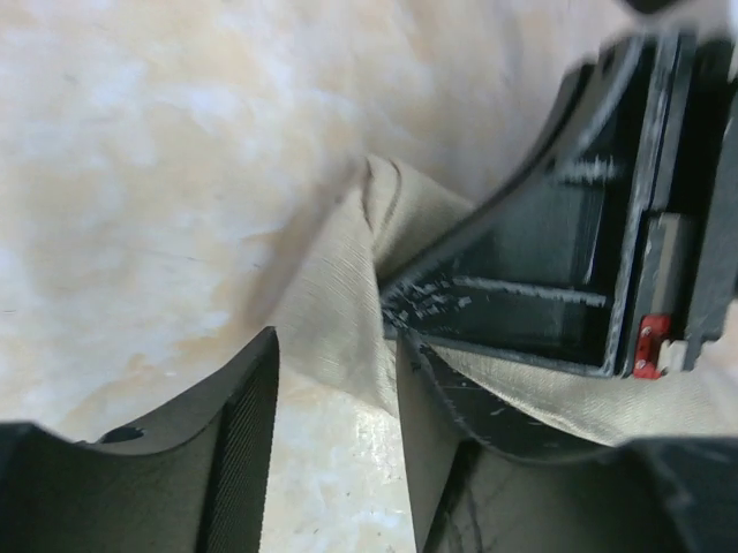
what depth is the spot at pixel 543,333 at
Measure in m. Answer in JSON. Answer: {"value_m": 0.166}
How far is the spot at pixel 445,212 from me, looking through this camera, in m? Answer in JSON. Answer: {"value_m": 0.200}
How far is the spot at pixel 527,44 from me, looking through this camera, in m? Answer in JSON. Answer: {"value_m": 0.240}
